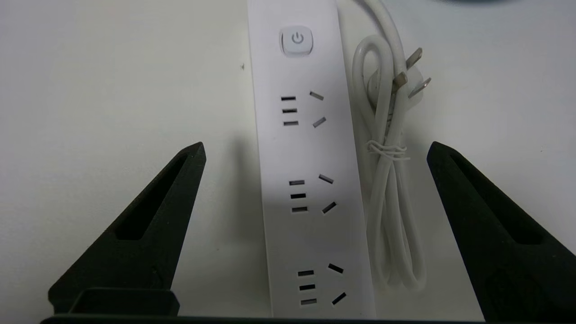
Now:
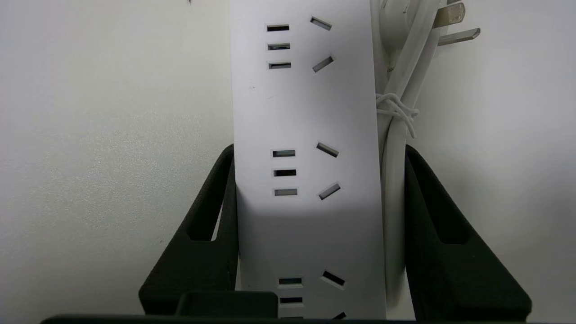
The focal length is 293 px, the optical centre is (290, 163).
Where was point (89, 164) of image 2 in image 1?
hidden
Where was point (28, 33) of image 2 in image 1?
[124, 86]
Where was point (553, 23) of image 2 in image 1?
[514, 85]
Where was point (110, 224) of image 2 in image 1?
hidden
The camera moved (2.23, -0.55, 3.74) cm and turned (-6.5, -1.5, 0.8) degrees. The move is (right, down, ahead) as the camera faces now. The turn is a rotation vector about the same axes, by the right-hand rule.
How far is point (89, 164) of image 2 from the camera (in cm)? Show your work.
Same point in image 1: hidden, so can't triangulate
Depth ≈ 12.8 cm
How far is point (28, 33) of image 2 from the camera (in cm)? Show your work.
Same point in image 1: (124, 86)
Lens distortion: small
Corrected for the turn = (124, 86) rotated by (6.5, 1.5, -0.8) degrees = (127, 53)
Disparity in x = 127 - 28 = 99 px
Pixels from centre = 127 - 290 = -163 px
Depth = (focal length * move right - pixels from centre * move ahead) / disparity = (293 * 2.23 - (-163) * 3.74) / 99 = (653.39 - (-609.62)) / 99 = 1263.01 / 99 = 12.8 cm
